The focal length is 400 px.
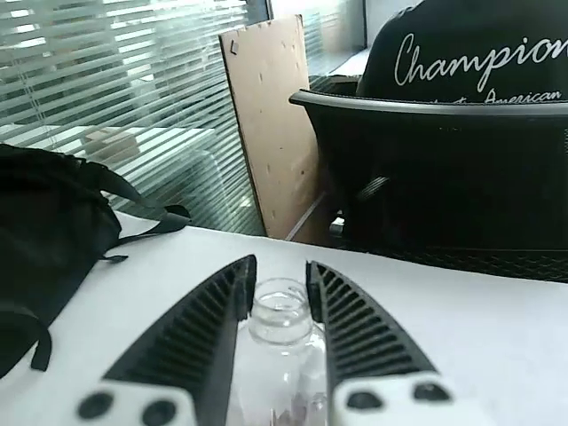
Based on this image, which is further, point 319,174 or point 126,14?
point 319,174

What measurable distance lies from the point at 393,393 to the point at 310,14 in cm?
159.9

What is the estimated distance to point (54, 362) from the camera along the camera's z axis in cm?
47.0

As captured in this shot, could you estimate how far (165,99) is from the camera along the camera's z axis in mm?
923

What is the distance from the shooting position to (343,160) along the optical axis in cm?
64.6

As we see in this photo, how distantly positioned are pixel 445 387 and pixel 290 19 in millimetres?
1347

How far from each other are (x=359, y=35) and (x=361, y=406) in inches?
81.83

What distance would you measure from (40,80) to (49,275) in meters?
0.359

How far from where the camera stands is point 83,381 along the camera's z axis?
0.442 meters

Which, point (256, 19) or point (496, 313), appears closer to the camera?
point (496, 313)

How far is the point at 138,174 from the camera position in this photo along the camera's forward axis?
35.30 inches

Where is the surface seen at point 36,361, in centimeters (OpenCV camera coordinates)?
(-29.8, 17.4, 46.8)

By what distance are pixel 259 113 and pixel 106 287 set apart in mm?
766

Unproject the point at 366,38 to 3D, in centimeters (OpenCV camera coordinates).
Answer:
(36.7, -86.4, 198.5)

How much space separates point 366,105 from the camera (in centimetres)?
53.8

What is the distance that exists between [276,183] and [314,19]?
66.4 cm

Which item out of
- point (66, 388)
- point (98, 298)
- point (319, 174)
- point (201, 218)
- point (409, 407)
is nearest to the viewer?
point (409, 407)

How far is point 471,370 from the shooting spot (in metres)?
0.400

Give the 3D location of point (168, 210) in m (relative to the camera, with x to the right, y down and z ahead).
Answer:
(-0.231, -0.005, 0.749)

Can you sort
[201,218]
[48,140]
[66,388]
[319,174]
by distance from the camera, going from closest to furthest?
1. [66,388]
2. [48,140]
3. [201,218]
4. [319,174]

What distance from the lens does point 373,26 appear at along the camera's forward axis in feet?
6.387

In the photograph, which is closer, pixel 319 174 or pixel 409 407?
pixel 409 407

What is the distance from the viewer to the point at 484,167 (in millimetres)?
530
